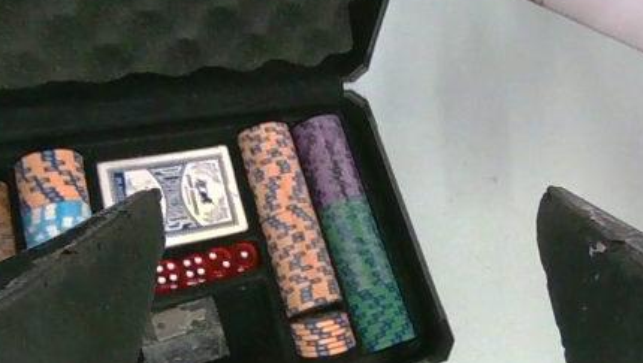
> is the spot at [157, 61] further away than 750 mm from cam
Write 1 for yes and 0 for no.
0
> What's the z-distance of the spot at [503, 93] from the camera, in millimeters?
641
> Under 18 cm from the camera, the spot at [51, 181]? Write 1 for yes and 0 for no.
0
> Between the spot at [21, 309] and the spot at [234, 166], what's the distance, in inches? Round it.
15
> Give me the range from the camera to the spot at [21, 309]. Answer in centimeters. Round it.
9
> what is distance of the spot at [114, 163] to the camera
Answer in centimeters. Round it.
44
